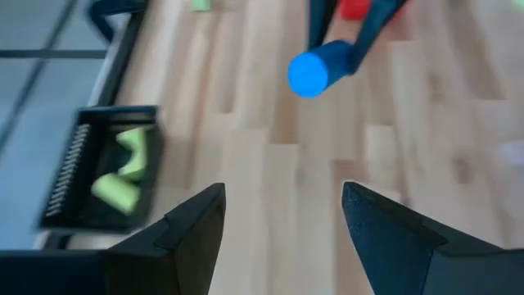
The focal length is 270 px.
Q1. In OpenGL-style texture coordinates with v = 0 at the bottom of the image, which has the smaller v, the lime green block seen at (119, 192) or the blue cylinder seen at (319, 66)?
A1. The lime green block.

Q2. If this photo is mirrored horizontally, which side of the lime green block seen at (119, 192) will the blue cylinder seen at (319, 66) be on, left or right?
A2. Left.

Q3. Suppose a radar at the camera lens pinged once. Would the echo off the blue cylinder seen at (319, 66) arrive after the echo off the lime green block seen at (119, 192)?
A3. No.

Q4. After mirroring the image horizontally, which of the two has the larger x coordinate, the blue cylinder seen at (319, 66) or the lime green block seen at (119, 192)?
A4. The lime green block.

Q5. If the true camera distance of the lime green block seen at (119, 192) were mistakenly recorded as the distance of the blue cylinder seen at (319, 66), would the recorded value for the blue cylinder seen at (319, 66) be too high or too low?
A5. Too high.

